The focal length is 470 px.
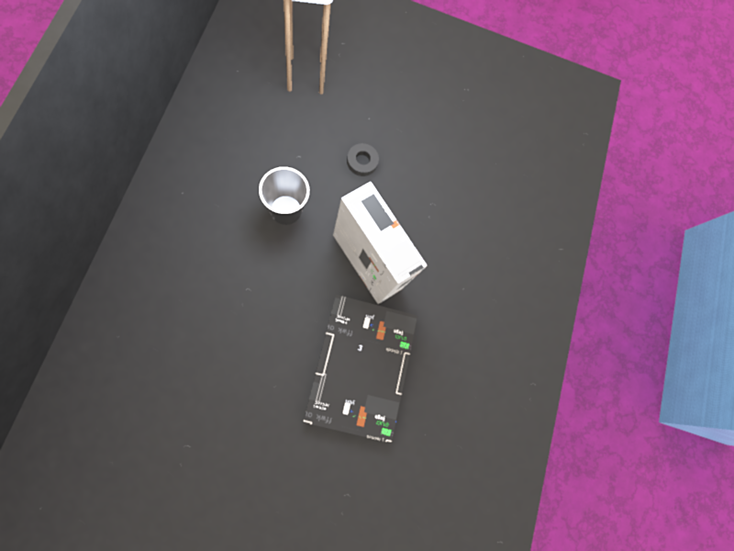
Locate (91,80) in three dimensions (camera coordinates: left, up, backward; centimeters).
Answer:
(41.5, 29.4, -70.5)

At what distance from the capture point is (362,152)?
0.998 metres

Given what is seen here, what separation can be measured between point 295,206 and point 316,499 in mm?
559

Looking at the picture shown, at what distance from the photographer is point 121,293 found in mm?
876

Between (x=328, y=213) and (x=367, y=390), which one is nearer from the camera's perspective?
(x=367, y=390)

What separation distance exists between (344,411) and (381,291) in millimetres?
232

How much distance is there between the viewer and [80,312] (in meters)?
0.858

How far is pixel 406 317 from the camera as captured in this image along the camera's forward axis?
92.0 centimetres

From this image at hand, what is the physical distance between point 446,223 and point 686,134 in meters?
1.922

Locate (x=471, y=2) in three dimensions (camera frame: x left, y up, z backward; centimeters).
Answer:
(-49.7, 130.3, -223.3)

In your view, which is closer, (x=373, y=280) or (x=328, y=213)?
(x=373, y=280)

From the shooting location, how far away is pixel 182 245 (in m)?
0.911

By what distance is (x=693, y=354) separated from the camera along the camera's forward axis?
72.25 inches

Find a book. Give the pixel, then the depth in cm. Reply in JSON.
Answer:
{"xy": [361, 369], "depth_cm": 88.6}

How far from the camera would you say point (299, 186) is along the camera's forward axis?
35.55 inches

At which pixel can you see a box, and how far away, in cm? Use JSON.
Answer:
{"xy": [376, 243], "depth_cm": 75.6}

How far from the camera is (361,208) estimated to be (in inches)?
30.15

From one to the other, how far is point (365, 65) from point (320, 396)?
2.388 ft

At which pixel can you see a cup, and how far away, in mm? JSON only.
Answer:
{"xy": [284, 194], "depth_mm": 950}

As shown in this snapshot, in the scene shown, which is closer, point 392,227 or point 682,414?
point 392,227
